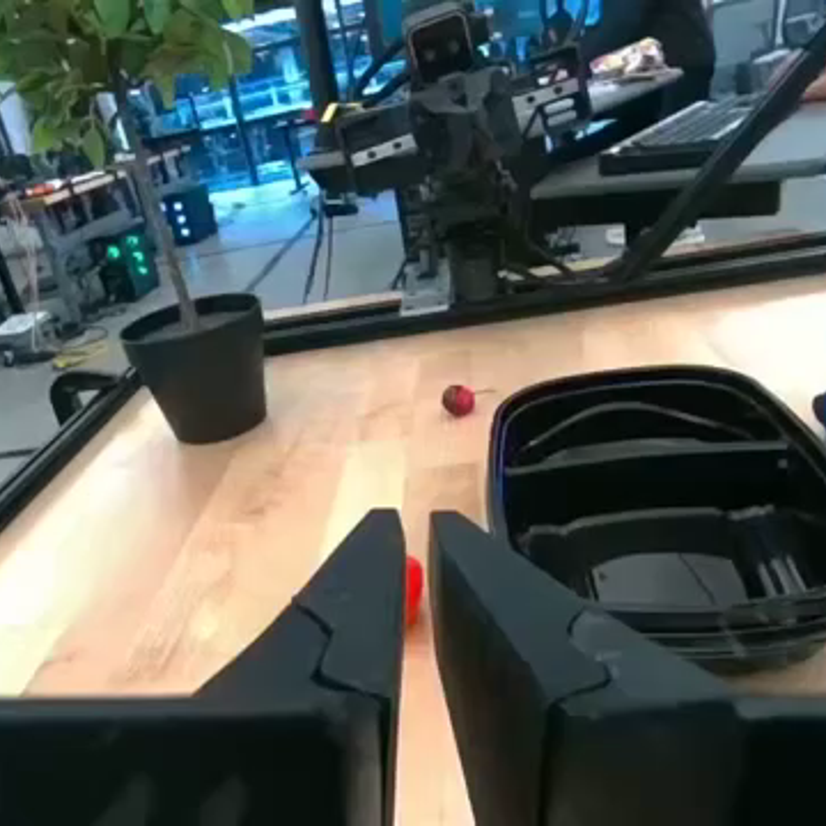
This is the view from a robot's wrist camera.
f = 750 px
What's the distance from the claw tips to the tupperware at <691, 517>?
32.5 cm

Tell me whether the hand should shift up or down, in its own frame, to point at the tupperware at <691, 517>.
down

